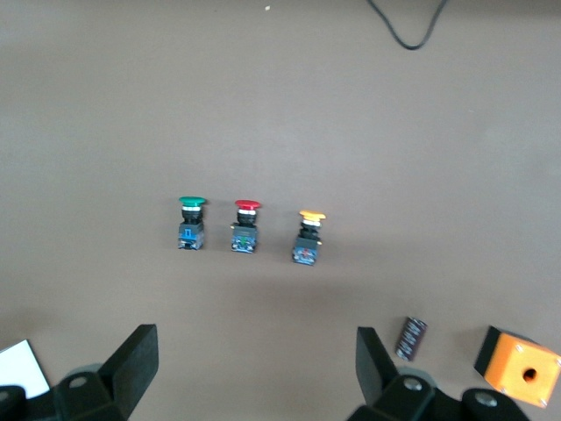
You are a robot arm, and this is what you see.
Is the red-capped button less than 510 mm from where the fingers end?
=> Yes.
